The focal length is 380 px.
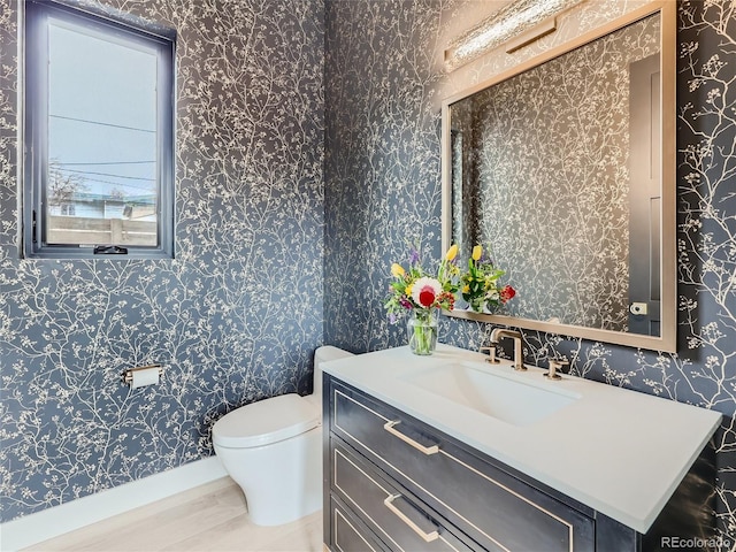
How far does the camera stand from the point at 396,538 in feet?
3.38

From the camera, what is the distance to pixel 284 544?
1.58 metres

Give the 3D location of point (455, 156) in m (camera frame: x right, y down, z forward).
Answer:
(0.35, -0.48, 1.51)

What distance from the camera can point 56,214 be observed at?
1662mm

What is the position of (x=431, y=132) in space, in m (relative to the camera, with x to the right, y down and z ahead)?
(0.27, -0.61, 1.61)

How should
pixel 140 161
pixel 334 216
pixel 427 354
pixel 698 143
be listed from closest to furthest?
pixel 698 143, pixel 427 354, pixel 140 161, pixel 334 216

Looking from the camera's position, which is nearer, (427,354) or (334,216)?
(427,354)

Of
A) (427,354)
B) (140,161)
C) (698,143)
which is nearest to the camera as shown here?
(698,143)

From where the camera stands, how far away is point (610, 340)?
107 centimetres

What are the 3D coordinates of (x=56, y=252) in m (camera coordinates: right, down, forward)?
(-1.36, -0.10, 1.64)

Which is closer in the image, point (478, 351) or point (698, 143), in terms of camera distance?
point (698, 143)

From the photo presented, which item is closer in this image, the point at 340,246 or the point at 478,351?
the point at 478,351

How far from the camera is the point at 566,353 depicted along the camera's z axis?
118cm

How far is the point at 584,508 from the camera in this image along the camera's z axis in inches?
24.2

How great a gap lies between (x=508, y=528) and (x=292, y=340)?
66.2 inches

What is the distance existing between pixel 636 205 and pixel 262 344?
1.83 meters

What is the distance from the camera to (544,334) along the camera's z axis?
4.06 ft

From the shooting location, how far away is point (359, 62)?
2.02m

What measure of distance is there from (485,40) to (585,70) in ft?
1.37

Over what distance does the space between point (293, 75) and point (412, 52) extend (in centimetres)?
83

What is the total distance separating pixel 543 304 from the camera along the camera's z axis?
1239 millimetres

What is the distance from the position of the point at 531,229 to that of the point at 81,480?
2159 mm

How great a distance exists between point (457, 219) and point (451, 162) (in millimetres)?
232
